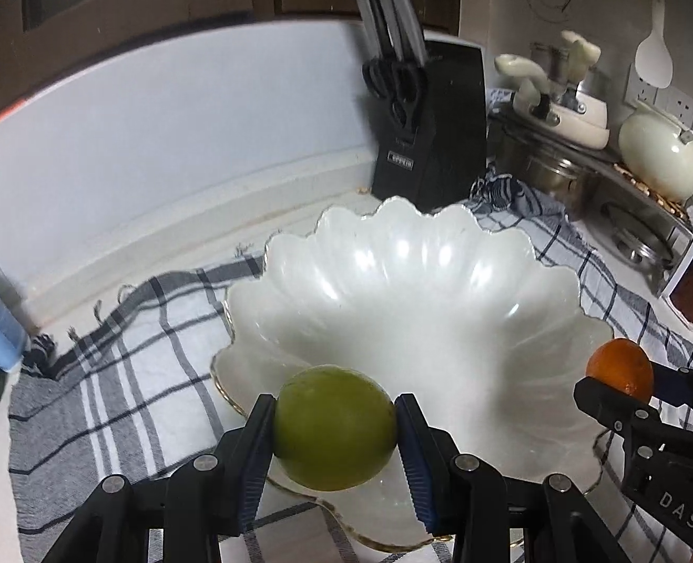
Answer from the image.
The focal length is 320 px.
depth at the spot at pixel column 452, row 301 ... 29 cm.
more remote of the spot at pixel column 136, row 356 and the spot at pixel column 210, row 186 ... The spot at pixel column 210, row 186.
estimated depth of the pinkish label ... No pinkish label in view.
